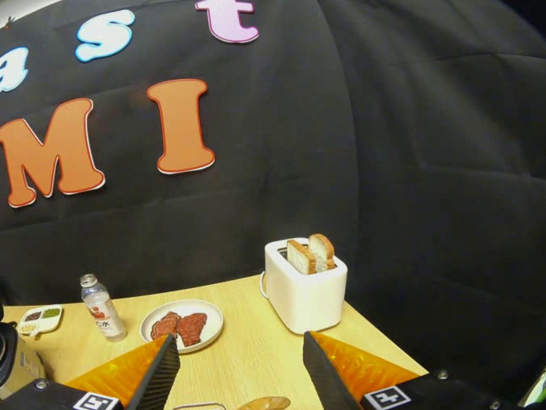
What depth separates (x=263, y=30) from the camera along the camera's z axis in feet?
2.17

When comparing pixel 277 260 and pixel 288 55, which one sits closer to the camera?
pixel 277 260

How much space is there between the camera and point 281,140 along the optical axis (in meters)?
0.76

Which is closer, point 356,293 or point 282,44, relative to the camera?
point 282,44

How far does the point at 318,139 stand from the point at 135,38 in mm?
681

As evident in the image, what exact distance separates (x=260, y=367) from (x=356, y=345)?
7.58 inches

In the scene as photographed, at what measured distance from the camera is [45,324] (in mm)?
456

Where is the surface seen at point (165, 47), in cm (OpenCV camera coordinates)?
(-28.8, -54.0, 57.9)

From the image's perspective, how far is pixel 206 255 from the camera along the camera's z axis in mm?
758

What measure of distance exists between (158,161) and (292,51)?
1.927ft

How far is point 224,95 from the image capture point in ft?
2.21

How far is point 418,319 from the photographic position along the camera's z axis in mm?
648

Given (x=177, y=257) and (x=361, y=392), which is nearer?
(x=361, y=392)

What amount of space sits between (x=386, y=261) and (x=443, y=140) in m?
0.46

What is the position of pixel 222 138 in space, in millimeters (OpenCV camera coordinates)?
(-137, -216, 701)

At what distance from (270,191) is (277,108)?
0.29 metres

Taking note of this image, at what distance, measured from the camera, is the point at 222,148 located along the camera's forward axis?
2.315 feet

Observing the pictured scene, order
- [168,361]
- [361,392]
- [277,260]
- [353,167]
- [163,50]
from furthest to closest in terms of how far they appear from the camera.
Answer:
[353,167] > [163,50] > [277,260] > [168,361] > [361,392]

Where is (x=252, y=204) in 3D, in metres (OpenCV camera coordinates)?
(-0.062, -0.001, 0.773)

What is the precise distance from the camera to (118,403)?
52 mm

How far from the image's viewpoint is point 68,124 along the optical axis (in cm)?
52.2

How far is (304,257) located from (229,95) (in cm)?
54.4

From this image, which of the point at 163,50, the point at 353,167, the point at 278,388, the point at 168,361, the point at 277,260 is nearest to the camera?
the point at 168,361
